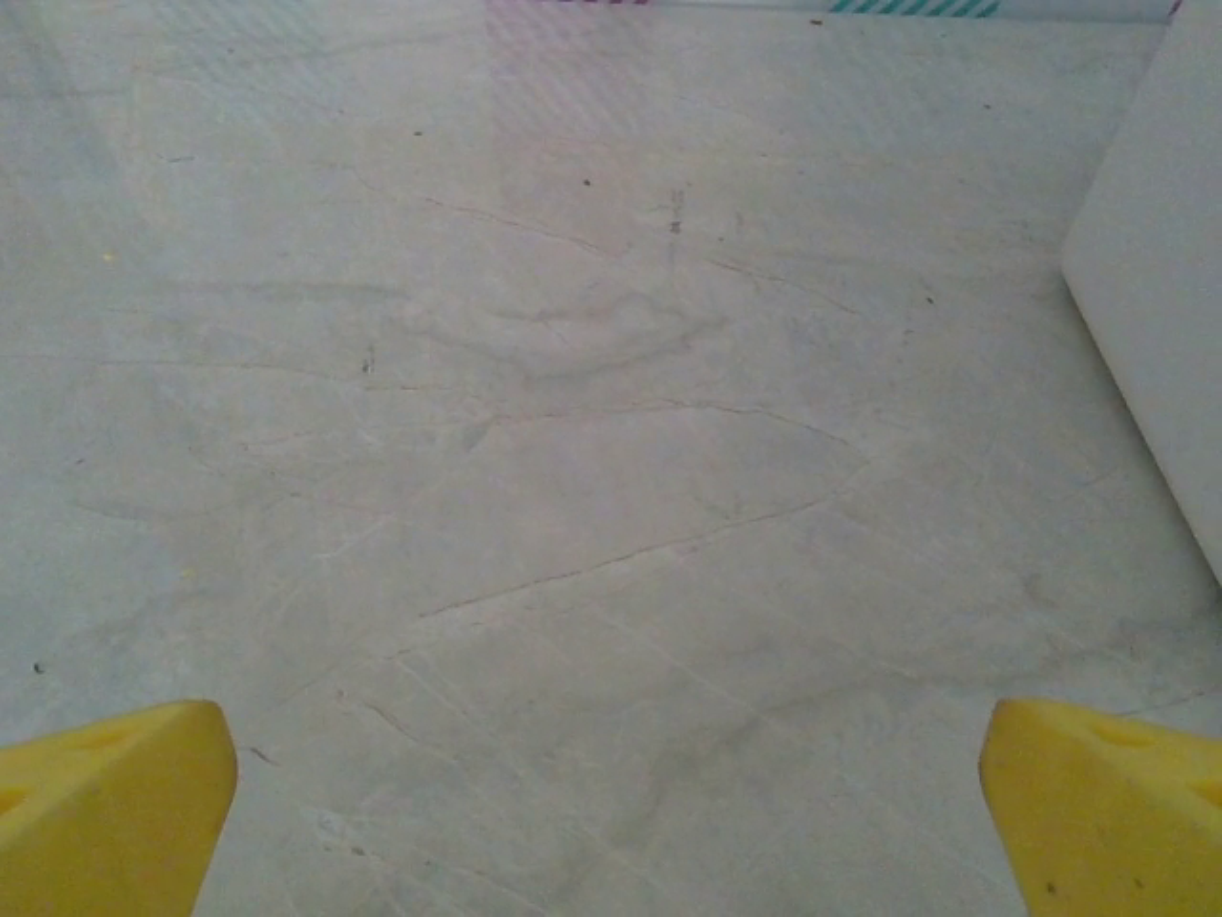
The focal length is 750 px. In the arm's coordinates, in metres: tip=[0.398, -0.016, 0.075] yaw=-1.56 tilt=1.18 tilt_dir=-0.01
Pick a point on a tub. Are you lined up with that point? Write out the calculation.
Tub: pixel (1165, 268)
Spot straight below the gripper: (589, 859)
Offset right in the image ≈ 0.144 m
Offset up in the image ≈ 0.125 m
Image right, in the arm's axes = (cos(yaw), sin(yaw)) = (cos(-1.56), sin(-1.56)) = (0.011, -1.000)
Image up, in the arm's axes = (-sin(yaw), cos(yaw)) = (1.000, 0.011)
Move = offset right · image right + offset up · image up = 0.144 · (0.011, -1.000) + 0.125 · (1.000, 0.011) = (0.127, -0.143) m
New position = tip + move = (0.398, -0.016) + (0.127, -0.143) = (0.525, -0.159) m
Length of the move = √(0.127² + (-0.143)²) = 0.191 m
Lined up (within 0.02 m)? 0.191 ≥ 0.02, so no
